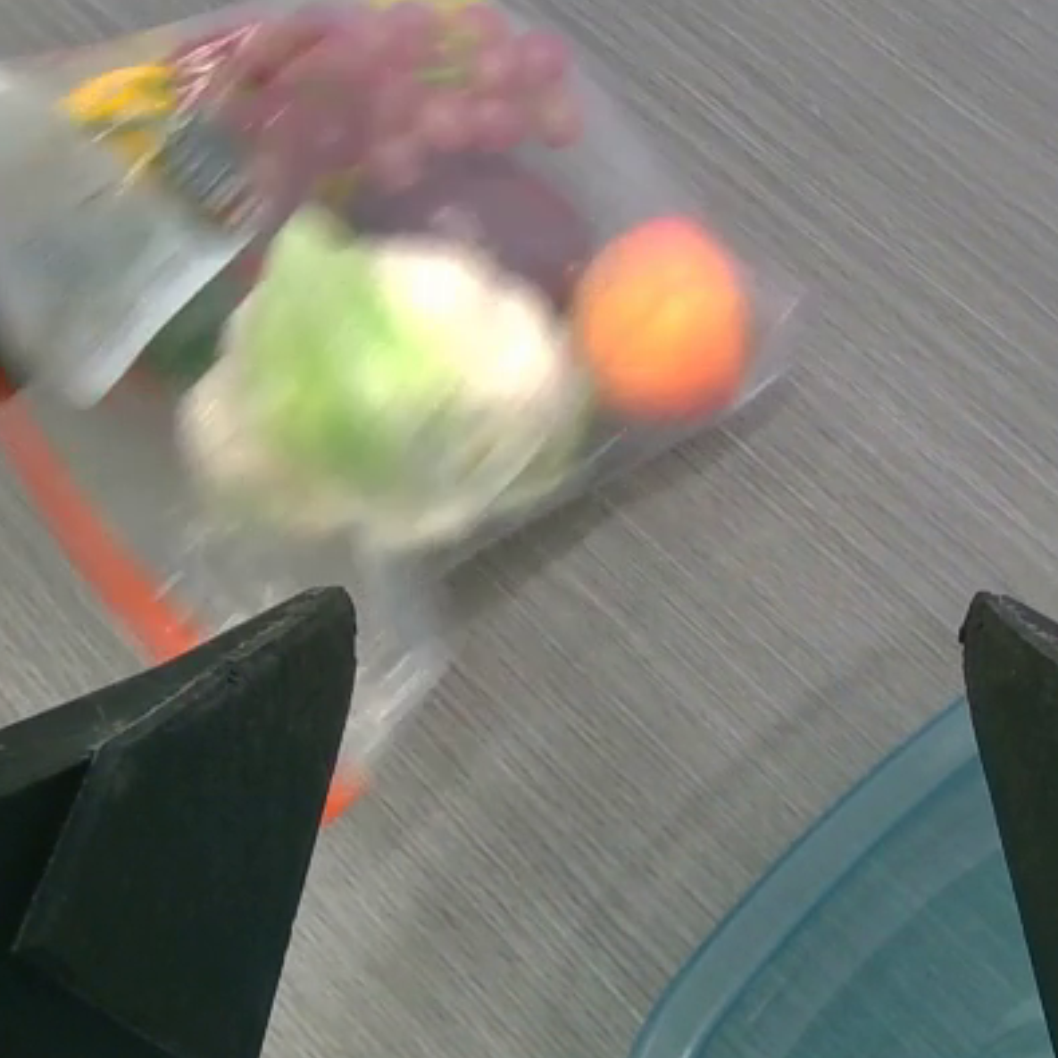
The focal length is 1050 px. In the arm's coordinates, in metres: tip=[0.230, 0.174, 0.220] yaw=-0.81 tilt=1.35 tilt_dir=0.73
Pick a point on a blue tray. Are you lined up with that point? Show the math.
Blue tray: at (858, 1003)
Going straight down, the gripper lands at: (582, 847)
Error right in the image ≈ 0.087 m
Error up in the image ≈ -0.044 m
Image right, in the arm's axes = (cos(yaw), sin(yaw)) = (cos(-0.81), sin(-0.81)) = (0.689, -0.724)
Image up, in the arm's axes = (-sin(yaw), cos(yaw)) = (0.724, 0.689)
Move = error right · image right + error up · image up = 0.087 · (0.689, -0.724) + (-0.044) · (0.724, 0.689) = (0.028, -0.093) m
Target = tip + move = (0.230, 0.174) + (0.028, -0.093) = (0.258, 0.081) m
Length of the move = √(0.028² + (-0.093)²) = 0.097 m
Lined up (within 0.02 m)? 0.097 ≥ 0.02, so no
